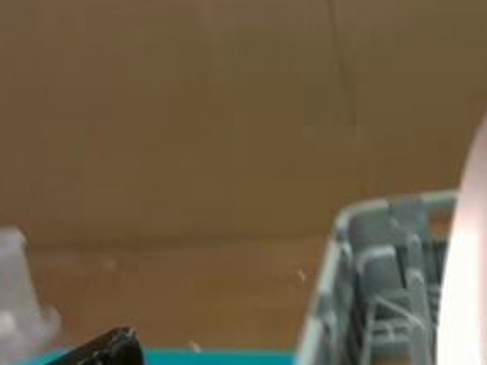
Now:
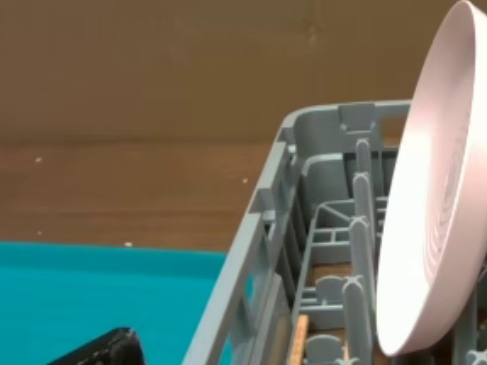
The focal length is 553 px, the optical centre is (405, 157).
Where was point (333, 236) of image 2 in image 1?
[391, 331]
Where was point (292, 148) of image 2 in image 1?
[347, 248]
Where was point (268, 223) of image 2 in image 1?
[329, 326]
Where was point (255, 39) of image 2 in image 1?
[305, 140]
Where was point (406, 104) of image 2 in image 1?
[452, 197]
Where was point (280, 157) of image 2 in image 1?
[337, 258]
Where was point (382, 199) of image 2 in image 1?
[436, 289]
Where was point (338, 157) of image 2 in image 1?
[391, 251]
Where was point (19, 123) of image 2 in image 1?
[93, 230]
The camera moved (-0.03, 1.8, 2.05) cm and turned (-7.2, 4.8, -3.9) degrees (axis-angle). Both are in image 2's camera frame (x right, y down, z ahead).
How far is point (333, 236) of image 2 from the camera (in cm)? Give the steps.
In image 1: (391, 331)
Lens distortion: small
With the camera's turn undone = (391, 331) rotated by (7.2, -4.8, 3.9) degrees = (336, 255)
Disparity in y = 255 - 236 = 19 px
Pixels from centre = 255 - 157 = 98 px
Depth = (focal length * move down - pixels from centre * move ahead) / disparity = (553 * 1.8 - 98 * 2.05) / 19 = (995.4 - 200.9) / 19 = 794.5 / 19 = 41.8 cm
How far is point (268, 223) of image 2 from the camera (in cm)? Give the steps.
In image 1: (329, 326)
Lens distortion: small
With the camera's turn undone = (329, 326) rotated by (7.2, -4.8, 3.9) degrees = (275, 248)
Disparity in y = 248 - 223 = 25 px
Pixels from centre = 248 - 157 = 91 px
Depth = (focal length * move down - pixels from centre * move ahead) / disparity = (553 * 1.8 - 91 * 2.05) / 25 = (995.4 - 186.55) / 25 = 808.85 / 25 = 32.4 cm
